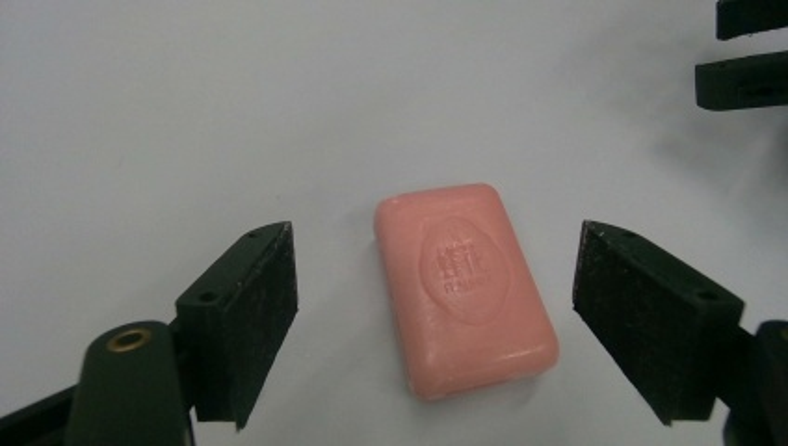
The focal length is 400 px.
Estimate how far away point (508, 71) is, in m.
0.244
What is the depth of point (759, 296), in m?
0.177
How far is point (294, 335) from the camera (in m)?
0.159
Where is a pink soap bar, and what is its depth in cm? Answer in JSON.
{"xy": [476, 335], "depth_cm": 13.4}
